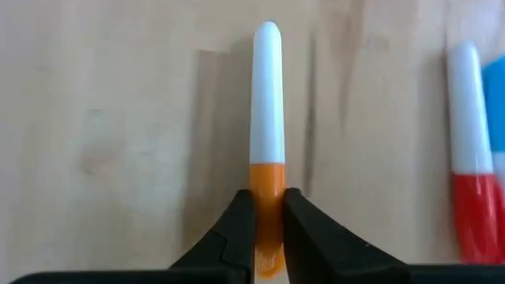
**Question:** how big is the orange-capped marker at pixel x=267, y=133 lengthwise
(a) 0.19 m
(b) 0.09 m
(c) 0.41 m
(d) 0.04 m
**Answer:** (b) 0.09 m

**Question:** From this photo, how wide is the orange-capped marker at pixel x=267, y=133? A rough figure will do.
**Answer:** 0.01 m.

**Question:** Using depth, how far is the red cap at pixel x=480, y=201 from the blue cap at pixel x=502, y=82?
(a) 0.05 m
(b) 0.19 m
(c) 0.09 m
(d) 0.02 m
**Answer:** (a) 0.05 m

